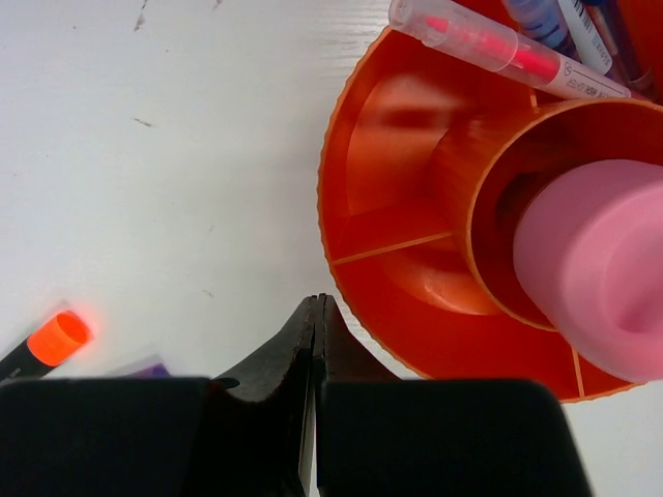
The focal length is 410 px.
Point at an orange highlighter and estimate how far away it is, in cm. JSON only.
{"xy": [63, 335], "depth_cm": 26.1}
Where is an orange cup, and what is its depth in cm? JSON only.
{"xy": [474, 161], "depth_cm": 11.7}
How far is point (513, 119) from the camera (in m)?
0.12
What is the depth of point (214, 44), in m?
0.21
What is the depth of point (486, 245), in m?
0.12
